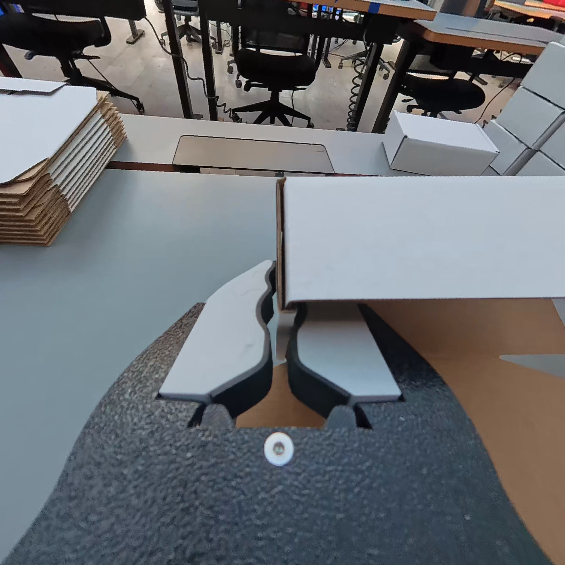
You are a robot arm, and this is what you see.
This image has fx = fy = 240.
Q1. Where along the depth axis is the spot at pixel <118, 291>, counting from the camera? [centimeters]
A1. 23.1 cm

Q2. Where along the depth axis is the spot at pixel <406, 271>, counting from the camera? [centimeters]
A2. 7.1 cm

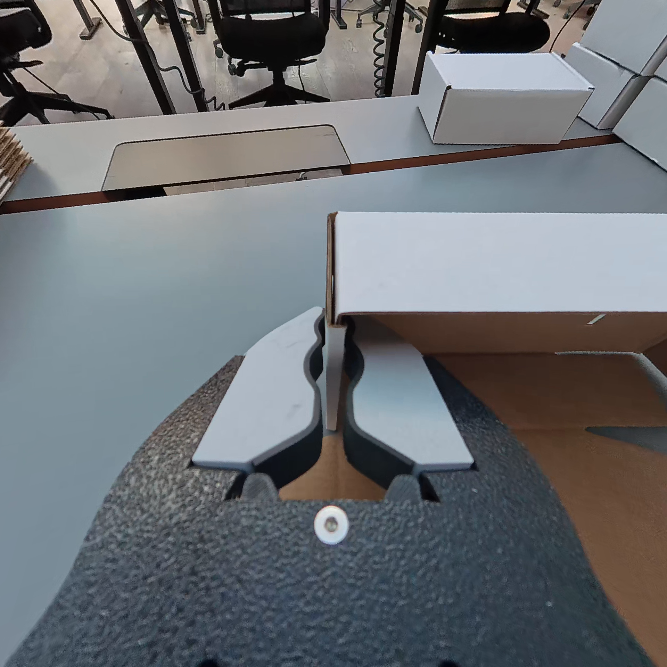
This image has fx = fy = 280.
Q3. Where along the depth axis is the spot at pixel <235, 256>, counting from the camera? [centimeters]
A3. 23.4 cm

Q4. Where along the depth axis is the grey table located at <144, 288>, counting from the camera? [centimeters]
A4. 21.4 cm

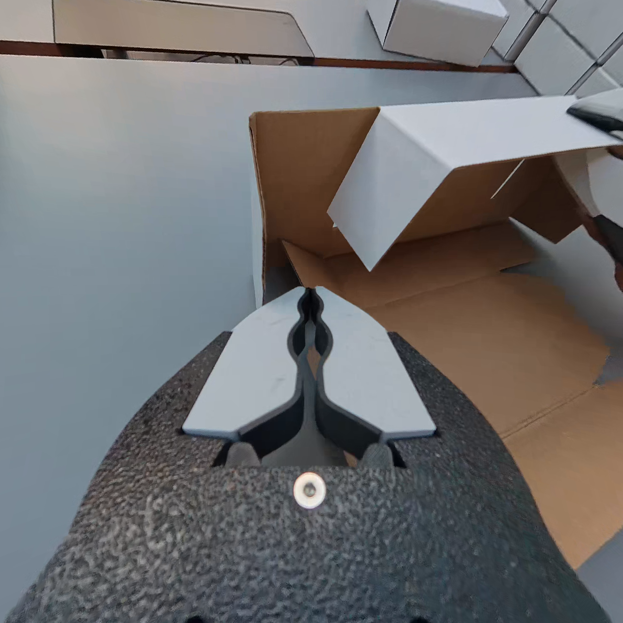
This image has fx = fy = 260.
Q5. Where along the depth axis is the grey worktop located at <117, 202>, counting from the camera? [centimeters]
A5. 18.8 cm

Q6. Where along the depth axis is the spot at pixel <401, 88>, counting from the camera? [centimeters]
A6. 32.1 cm

